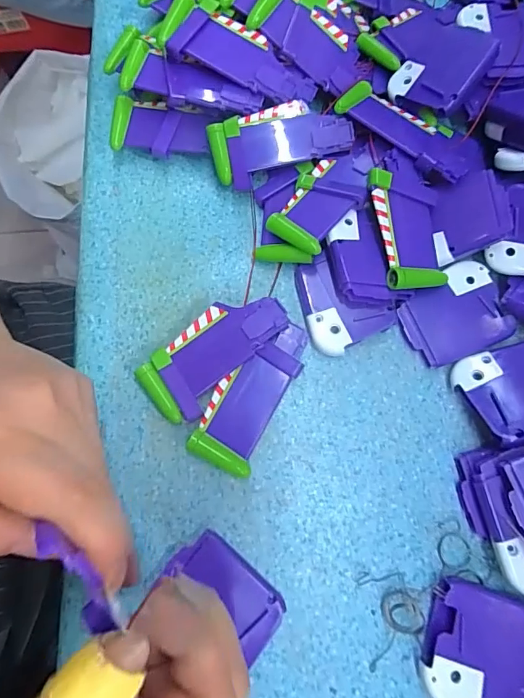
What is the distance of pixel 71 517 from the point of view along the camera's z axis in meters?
0.166

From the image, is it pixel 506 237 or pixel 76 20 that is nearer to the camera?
pixel 506 237

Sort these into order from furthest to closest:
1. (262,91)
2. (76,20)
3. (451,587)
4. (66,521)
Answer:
(76,20) > (262,91) > (451,587) > (66,521)

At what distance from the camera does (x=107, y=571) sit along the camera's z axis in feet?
0.573

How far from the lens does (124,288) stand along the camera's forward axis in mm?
290

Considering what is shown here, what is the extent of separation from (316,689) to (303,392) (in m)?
0.142

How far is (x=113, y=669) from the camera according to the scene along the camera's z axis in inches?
5.85

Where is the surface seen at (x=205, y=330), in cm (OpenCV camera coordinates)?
(-3.3, -1.2, 27.2)

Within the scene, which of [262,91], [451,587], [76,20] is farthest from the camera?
[76,20]

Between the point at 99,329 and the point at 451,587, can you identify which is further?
the point at 99,329

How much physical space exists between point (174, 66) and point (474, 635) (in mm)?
353

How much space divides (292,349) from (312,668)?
158 mm

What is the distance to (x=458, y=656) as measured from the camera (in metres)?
0.240

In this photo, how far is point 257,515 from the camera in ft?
0.877

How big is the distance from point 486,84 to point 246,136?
6.39 inches

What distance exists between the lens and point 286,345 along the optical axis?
276 millimetres

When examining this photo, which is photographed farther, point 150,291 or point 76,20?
point 76,20

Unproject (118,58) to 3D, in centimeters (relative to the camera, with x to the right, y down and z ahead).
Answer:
(-9.6, -19.4, 28.4)

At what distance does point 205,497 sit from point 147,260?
14.6cm

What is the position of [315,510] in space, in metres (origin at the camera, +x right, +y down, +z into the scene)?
(0.029, 0.086, 0.267)

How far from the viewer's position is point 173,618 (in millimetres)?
177

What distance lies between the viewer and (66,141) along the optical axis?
719mm

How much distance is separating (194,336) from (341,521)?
0.426ft
